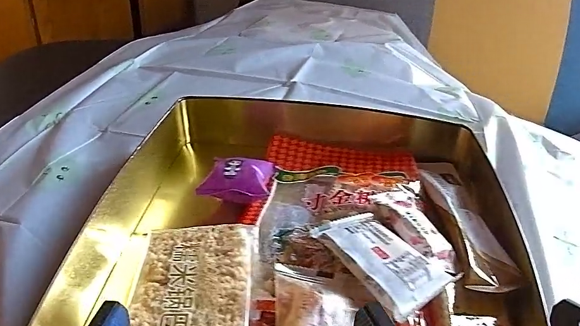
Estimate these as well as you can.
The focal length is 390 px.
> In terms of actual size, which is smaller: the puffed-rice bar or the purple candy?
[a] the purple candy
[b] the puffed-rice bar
[a]
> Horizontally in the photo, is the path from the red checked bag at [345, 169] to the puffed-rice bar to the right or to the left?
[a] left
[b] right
[a]
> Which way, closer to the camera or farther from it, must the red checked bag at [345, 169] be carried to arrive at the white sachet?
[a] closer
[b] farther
[a]
